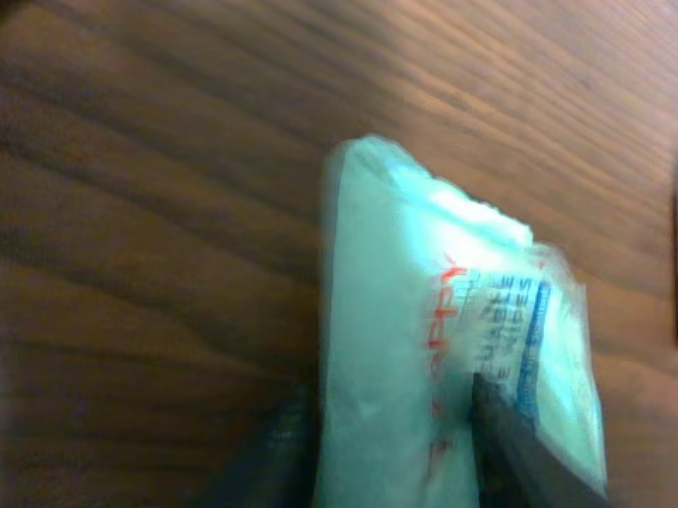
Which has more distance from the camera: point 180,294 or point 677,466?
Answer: point 677,466
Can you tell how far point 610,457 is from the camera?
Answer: approximately 147 millimeters
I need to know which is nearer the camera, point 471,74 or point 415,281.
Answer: point 415,281
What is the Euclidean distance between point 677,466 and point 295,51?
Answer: approximately 198 millimeters
